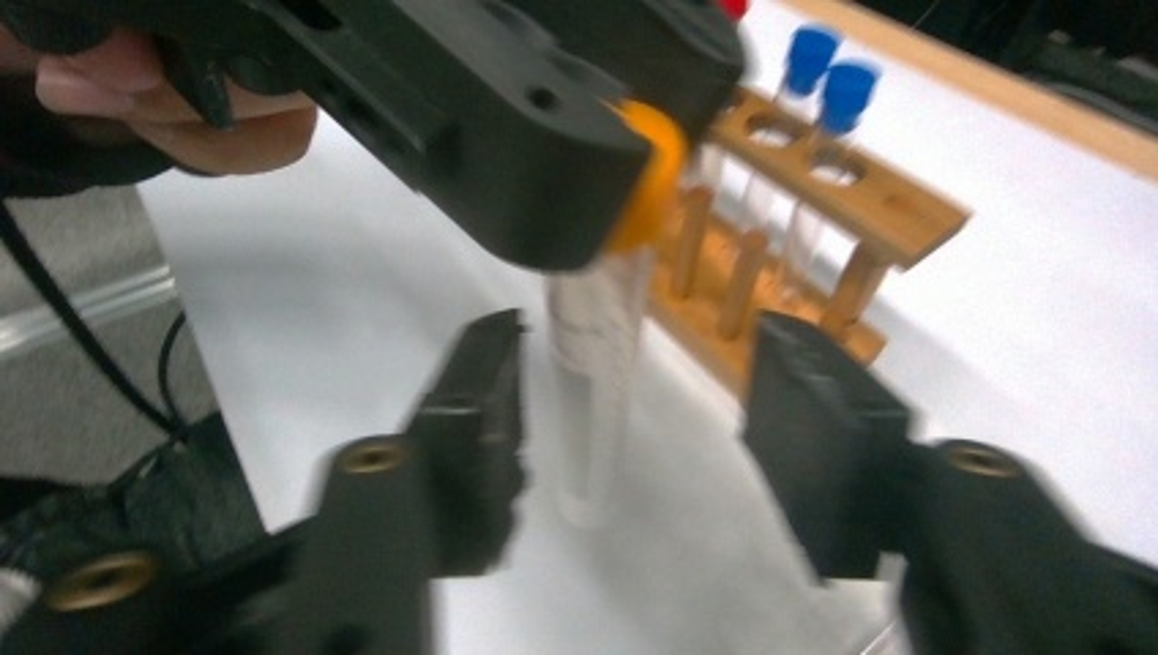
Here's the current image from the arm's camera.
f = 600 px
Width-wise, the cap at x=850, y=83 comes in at 1.4 centimetres.
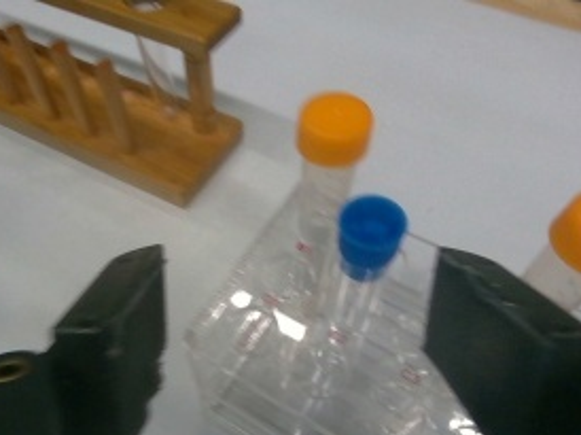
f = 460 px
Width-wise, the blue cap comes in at 1.4 centimetres.
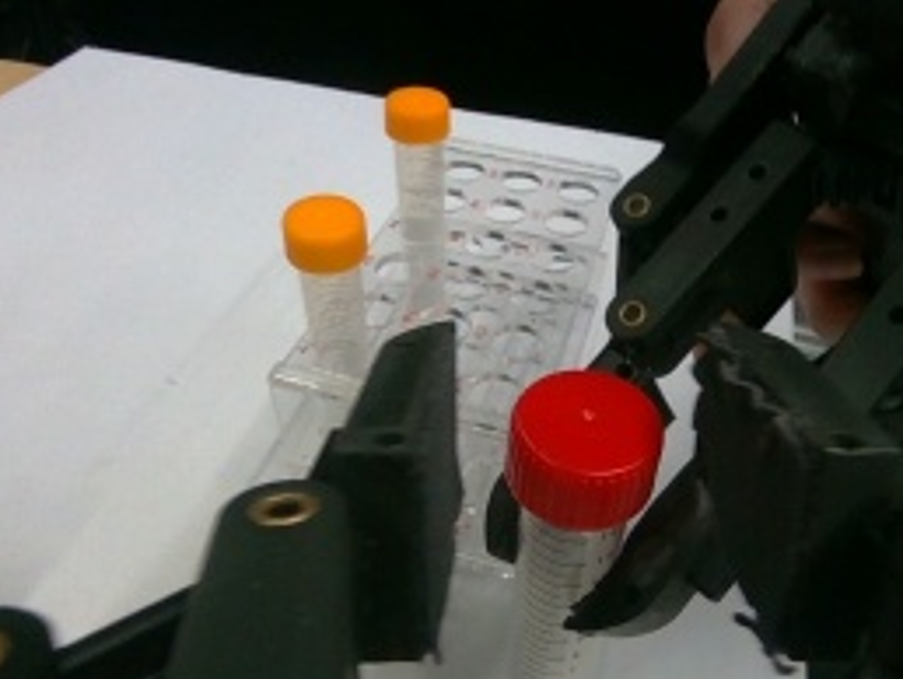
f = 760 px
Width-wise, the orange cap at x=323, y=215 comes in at 2.0 centimetres.
